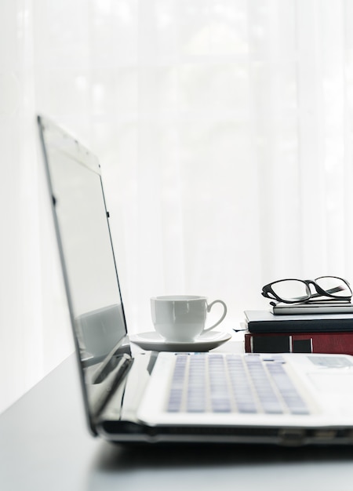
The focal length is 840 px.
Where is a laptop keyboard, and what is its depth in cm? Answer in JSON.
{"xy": [231, 386], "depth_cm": 71.7}
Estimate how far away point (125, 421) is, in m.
0.644
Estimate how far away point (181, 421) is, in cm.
63.7
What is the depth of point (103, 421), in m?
0.645
